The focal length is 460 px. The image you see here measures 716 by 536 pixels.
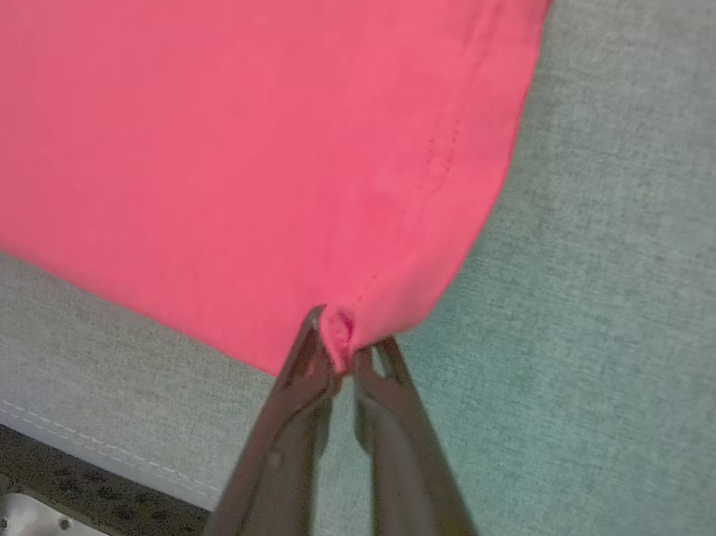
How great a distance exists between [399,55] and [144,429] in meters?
0.15

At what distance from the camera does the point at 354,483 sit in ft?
0.48

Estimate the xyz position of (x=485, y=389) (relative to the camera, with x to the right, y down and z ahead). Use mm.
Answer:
(39, 37, 141)

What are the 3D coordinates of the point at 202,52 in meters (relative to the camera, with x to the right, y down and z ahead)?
(-0.050, -0.069, 0.148)

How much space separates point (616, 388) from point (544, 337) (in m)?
0.03

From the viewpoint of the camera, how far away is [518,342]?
13.9cm

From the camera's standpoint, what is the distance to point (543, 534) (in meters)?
0.14

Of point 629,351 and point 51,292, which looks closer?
point 629,351

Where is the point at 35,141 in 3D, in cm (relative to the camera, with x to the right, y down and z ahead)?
(-11.3, -4.4, 15.6)

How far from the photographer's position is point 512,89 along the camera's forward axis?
13.7cm

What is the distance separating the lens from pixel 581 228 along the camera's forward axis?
0.449ft

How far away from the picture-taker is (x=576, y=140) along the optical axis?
138 millimetres

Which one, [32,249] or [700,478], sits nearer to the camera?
[700,478]

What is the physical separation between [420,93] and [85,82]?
11.2 centimetres

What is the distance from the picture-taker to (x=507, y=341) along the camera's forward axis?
0.14 meters

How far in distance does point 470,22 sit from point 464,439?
4.93 inches

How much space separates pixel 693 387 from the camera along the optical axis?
13.2 centimetres

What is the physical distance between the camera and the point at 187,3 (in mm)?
148

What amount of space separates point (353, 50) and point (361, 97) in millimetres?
15

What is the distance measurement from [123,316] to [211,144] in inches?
2.72

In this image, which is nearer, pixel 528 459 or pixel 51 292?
pixel 528 459
